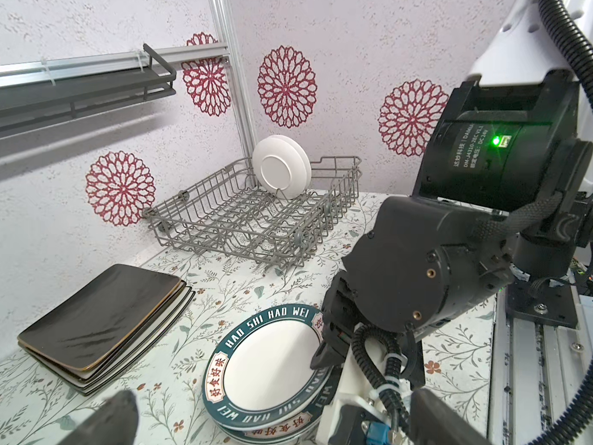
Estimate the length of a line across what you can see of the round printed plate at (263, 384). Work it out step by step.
Real span ≈ 15.6 cm
Edge pixels: (256, 314), (272, 425)
Span in pixels = √((272 − 256)² + (425 − 314)²) = 112 px
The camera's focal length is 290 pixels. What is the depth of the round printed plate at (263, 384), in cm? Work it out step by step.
Distance from the camera = focal length × real span ÷ span in pixels = 290 × 15.6 ÷ 112 = 40.4 cm
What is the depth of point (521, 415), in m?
0.298
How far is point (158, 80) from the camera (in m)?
0.613
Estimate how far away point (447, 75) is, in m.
0.640
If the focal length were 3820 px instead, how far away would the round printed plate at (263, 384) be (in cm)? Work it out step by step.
Distance from the camera = focal length × real span ÷ span in pixels = 3820 × 15.6 ÷ 112 = 532.1 cm
